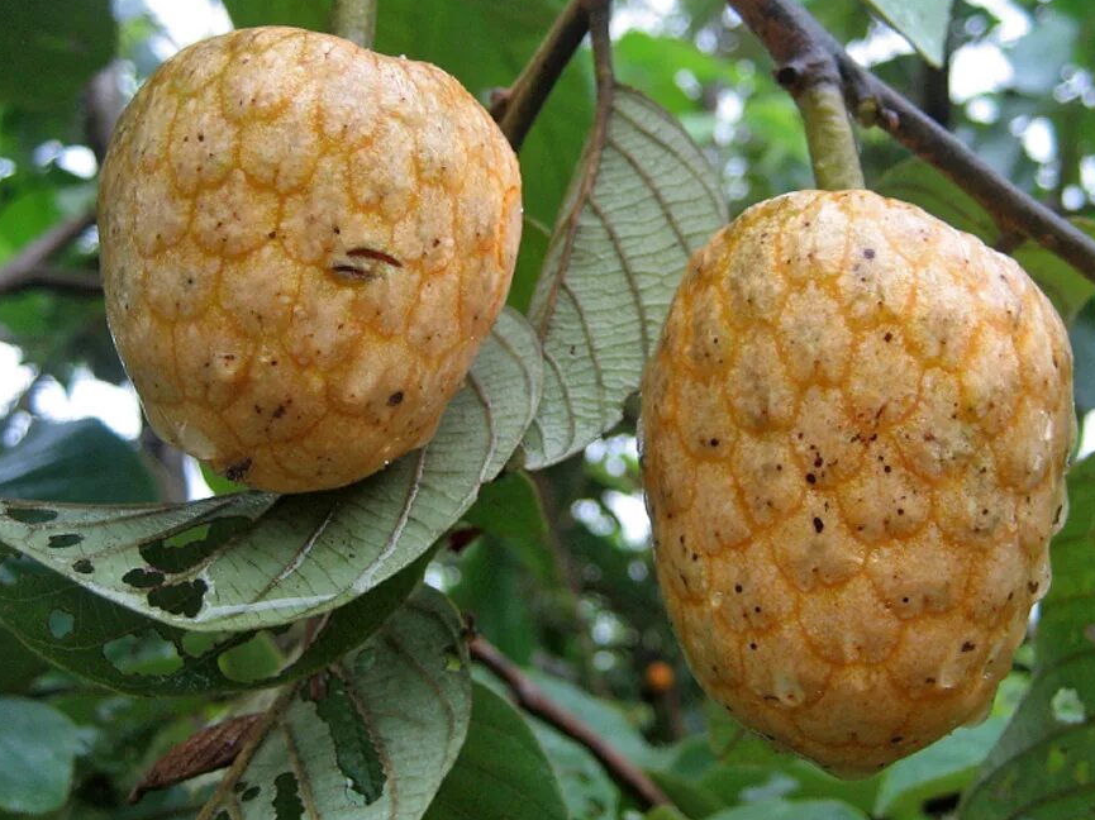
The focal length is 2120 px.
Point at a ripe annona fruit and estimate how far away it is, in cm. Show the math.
Pixel: (852, 468)
Endpoints: (852, 773), (857, 191)
Apparent size = √((857 - 852)² + (773 - 191)²) = 582 px
True size ≈ 7.9 cm
Depth = focal length · true size / apparent size = 2120 · 7.9 / 582 = 28.8 cm
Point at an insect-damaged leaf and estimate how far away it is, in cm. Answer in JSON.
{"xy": [261, 527], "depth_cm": 30.7}
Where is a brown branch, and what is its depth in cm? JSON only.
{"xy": [566, 28], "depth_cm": 36.9}
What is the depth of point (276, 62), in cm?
29.8
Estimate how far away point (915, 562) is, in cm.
28.2
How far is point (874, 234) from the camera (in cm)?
29.9
